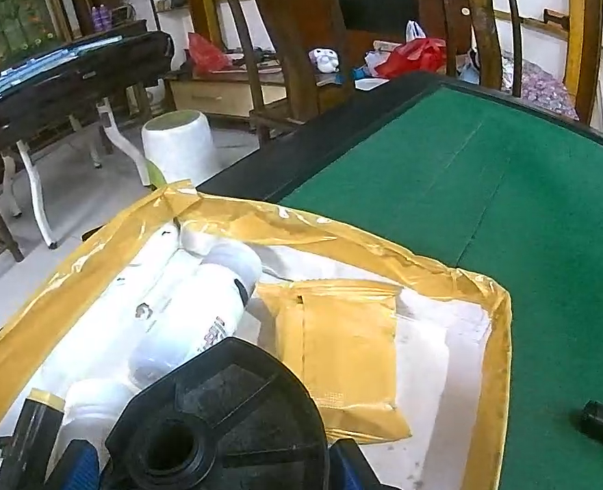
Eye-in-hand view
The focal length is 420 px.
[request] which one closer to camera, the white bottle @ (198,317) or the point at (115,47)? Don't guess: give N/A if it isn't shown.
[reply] the white bottle @ (198,317)
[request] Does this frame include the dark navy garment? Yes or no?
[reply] no
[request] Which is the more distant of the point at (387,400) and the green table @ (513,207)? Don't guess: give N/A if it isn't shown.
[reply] the green table @ (513,207)
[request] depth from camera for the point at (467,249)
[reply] 0.254 meters
